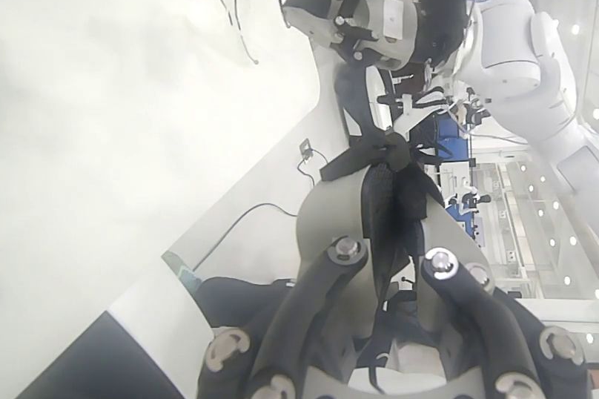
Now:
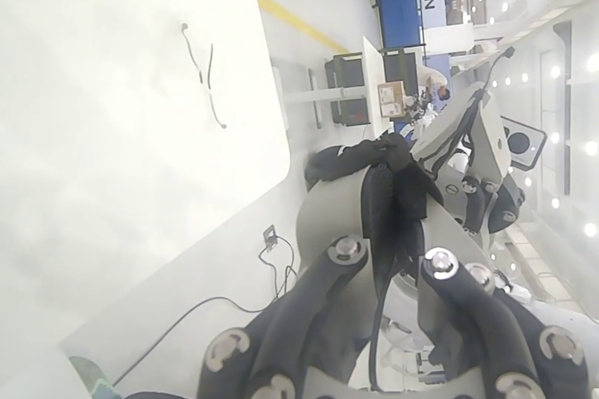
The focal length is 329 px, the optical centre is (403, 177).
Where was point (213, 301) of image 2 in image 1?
[261, 206]
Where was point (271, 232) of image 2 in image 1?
[306, 145]
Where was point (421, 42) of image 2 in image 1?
out of view
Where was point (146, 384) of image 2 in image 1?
[219, 270]
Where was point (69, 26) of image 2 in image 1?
out of view
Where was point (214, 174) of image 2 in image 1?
[252, 110]
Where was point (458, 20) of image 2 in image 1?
out of view
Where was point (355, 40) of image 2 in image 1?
out of view
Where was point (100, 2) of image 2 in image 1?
out of view
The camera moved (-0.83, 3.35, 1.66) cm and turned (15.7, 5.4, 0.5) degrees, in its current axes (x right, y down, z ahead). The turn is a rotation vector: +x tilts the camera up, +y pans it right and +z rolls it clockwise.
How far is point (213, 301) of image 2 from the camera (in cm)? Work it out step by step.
Match in image 1: (261, 206)
Lens distortion: small
Corrected for the turn = (261, 206) rotated by (-15.7, -5.4, -0.5) degrees = (212, 307)
Parallax in y = 307 - 301 = 6 px, too small to triangulate
Estimated depth ≈ 132.7 cm
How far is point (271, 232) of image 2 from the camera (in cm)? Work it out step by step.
Match in image 1: (306, 145)
Lens distortion: small
Corrected for the turn = (306, 145) rotated by (-15.7, -5.4, -0.5) degrees = (270, 237)
Parallax in y = 237 - 232 = 5 px, too small to triangulate
Estimated depth ≈ 184.2 cm
